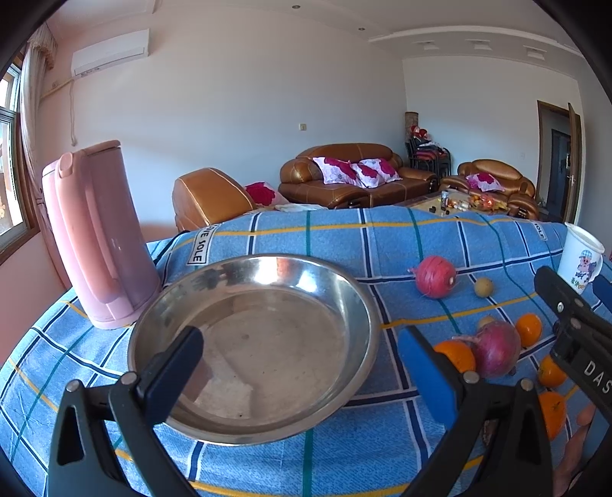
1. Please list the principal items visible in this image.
Basin, pitcher, mug, onions, orange fruits, sofa, armchairs, air conditioner
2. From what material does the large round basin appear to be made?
The basin appears to be made of shiny metal.
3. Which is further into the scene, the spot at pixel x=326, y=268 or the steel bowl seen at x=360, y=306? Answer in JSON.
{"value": "spot at pixel x=326, y=268"}
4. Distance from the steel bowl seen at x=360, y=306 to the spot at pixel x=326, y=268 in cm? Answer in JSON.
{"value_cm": 6.8}
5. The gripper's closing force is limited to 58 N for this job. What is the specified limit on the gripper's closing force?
58 N
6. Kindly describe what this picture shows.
The picture shows two black gripper fingers before a cloth-covered surface holding a round basin, a pink pitcher, a mug and some produce, with a living room in the background.
